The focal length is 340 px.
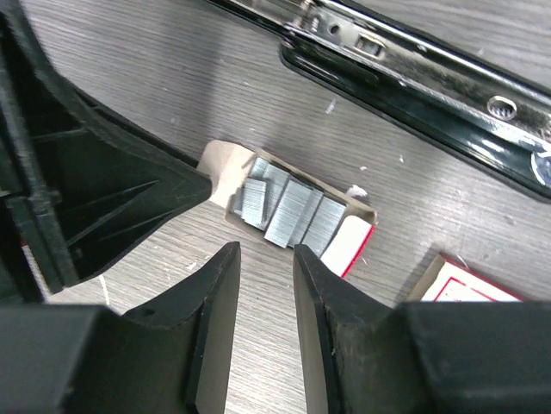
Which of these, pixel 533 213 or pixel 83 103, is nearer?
pixel 83 103

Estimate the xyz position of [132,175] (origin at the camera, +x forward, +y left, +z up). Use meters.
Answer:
(0.135, 0.056, 0.014)

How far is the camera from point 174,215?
16.6 centimetres

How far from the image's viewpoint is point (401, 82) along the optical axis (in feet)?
0.435

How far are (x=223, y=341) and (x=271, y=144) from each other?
112 mm

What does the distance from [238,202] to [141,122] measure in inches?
2.94

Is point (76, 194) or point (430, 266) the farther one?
point (430, 266)

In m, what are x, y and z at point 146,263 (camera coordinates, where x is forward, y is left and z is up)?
(0.214, 0.079, -0.033)

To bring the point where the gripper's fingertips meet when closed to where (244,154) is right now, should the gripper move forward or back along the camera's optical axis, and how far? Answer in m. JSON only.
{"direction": "forward", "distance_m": 0.034}

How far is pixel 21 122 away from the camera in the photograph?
85mm

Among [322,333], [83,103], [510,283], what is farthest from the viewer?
[510,283]

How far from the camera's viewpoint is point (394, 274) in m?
0.179

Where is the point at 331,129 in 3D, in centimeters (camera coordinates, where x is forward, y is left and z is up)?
(17.0, -3.0, 4.1)

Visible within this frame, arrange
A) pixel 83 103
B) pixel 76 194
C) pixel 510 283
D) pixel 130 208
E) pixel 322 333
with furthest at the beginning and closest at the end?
pixel 510 283 > pixel 130 208 > pixel 76 194 > pixel 83 103 > pixel 322 333

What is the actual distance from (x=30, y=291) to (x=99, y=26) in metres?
0.150

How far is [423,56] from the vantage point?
5.09 inches

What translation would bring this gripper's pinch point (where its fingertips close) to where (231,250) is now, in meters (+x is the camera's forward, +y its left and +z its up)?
(-0.016, 0.013, 0.002)

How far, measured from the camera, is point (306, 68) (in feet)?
0.522

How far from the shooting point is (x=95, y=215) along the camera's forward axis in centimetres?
12.8

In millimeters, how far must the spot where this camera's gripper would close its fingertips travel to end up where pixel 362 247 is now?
50

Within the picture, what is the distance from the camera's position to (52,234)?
0.360 ft

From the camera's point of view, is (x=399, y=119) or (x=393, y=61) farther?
(x=399, y=119)

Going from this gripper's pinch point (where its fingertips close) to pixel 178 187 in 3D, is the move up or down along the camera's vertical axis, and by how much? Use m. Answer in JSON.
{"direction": "up", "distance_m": 0.029}

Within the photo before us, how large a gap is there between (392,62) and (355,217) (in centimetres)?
7.2

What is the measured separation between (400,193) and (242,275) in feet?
0.326

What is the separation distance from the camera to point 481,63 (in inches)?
5.67
